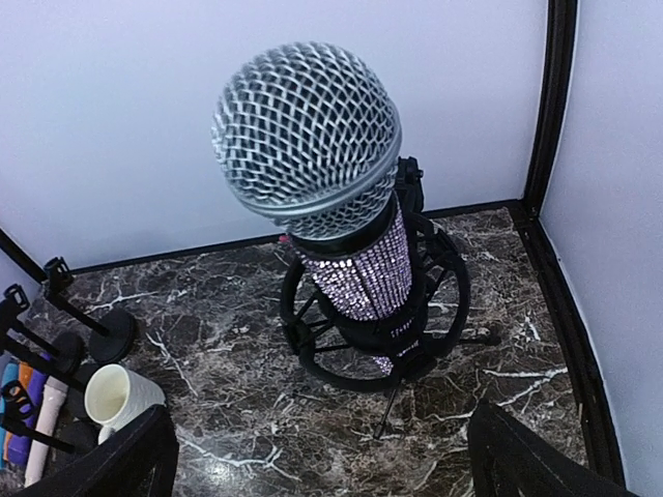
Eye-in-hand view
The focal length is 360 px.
The depth at the point at (133, 241) is 27 inches.
Ranking the point at (436, 316) and the point at (74, 319) by depth, the farther comes out as the point at (74, 319).
The 3D distance between the point at (133, 241) and the point at (351, 428) comes to 23 inches.
The segment joining the point at (436, 316) and the point at (96, 278) has a length of 28 inches.
The point at (96, 278) sits 27 inches from the camera.
Measured point to point, the point at (140, 77) and the point at (443, 146) are 18 inches apart.
